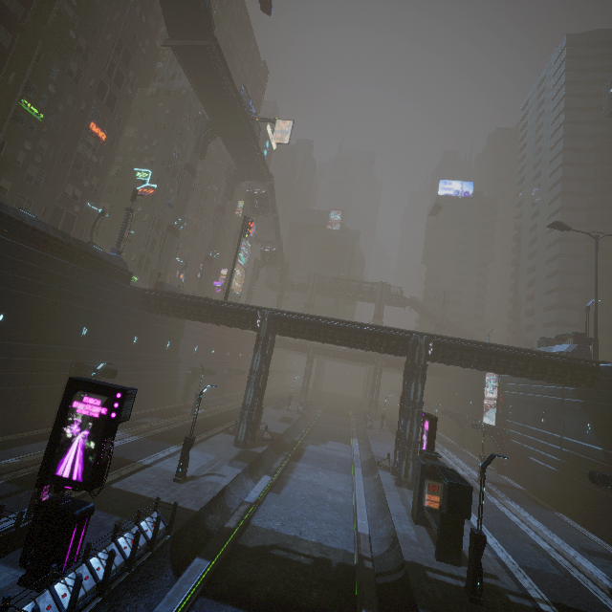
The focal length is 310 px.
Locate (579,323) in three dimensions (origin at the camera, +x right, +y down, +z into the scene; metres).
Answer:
(45.63, 2.95, 50.97)

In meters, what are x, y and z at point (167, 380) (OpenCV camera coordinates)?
(-16.45, 8.82, 36.44)

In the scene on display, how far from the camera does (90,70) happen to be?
108 feet

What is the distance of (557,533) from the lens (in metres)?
20.6

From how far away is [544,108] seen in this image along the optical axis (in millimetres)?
66562

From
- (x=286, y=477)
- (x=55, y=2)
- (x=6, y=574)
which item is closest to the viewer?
(x=6, y=574)

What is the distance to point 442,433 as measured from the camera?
56.9 meters

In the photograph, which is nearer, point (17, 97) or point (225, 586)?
point (225, 586)

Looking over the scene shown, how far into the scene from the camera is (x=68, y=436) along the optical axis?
10117mm

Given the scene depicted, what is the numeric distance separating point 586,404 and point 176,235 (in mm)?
45877

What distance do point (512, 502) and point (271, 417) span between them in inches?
1082

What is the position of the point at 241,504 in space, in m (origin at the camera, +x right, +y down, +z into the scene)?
(-3.64, 11.20, 17.27)

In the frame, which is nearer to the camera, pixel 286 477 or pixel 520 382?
pixel 286 477

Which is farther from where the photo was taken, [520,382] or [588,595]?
[520,382]

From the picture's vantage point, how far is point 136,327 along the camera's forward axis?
29.8 metres

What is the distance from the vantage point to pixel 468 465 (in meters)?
35.5

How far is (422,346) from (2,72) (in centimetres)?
4251

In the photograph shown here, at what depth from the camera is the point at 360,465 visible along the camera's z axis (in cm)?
2894

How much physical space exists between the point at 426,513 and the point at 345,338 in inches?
520

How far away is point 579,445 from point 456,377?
97.8ft

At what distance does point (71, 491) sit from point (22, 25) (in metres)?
37.5

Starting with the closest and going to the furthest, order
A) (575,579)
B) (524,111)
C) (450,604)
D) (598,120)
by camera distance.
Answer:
(450,604)
(575,579)
(598,120)
(524,111)

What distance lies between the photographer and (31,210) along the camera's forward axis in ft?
96.9
